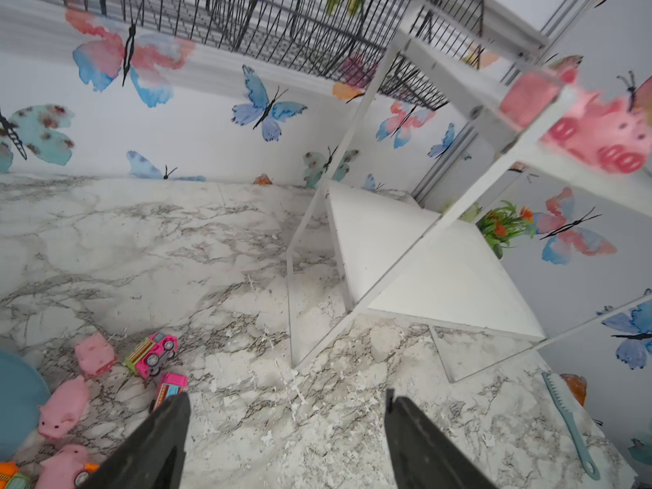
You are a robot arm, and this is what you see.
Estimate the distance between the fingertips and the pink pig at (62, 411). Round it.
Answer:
about 27 cm
